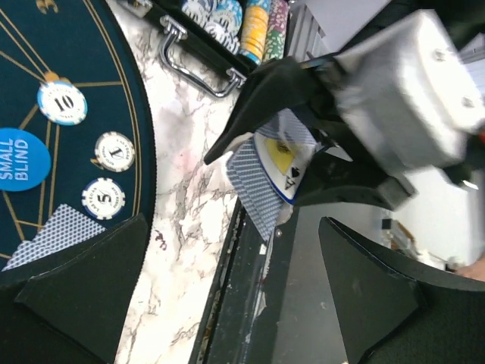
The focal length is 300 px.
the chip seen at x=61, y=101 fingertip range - 0.218 m
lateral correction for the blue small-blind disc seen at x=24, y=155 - left 0.172 m
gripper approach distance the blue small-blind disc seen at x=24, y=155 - 0.091 m
